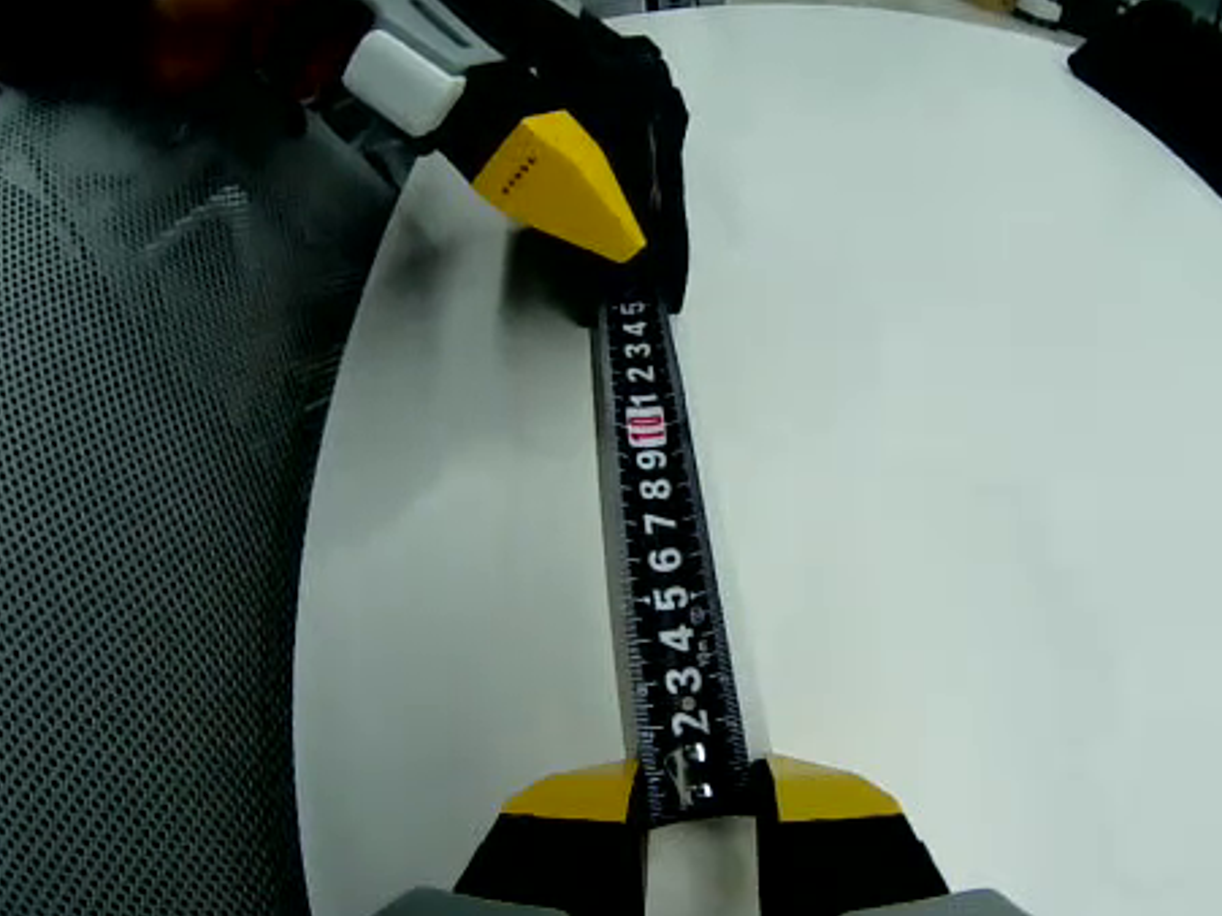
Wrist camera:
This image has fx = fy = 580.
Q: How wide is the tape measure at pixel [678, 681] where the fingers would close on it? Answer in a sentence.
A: The real width of the tape measure at pixel [678, 681] is roughly 1.0 inches.
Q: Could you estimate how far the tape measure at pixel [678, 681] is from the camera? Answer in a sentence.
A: The image puts the tape measure at pixel [678, 681] at a depth of 4.8 inches.
